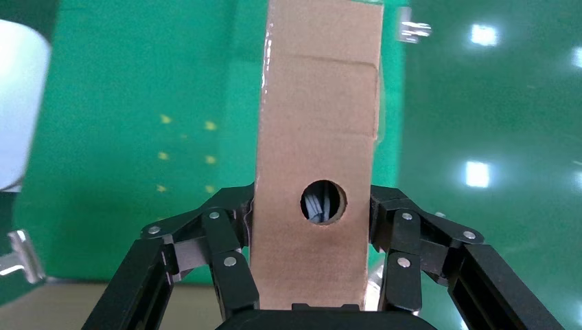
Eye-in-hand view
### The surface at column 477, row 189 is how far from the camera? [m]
0.564 m

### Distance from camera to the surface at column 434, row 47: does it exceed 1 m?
No

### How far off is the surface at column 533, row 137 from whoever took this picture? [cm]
58.7 cm

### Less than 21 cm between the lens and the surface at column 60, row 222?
No

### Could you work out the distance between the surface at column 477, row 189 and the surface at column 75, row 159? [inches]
27.3 in

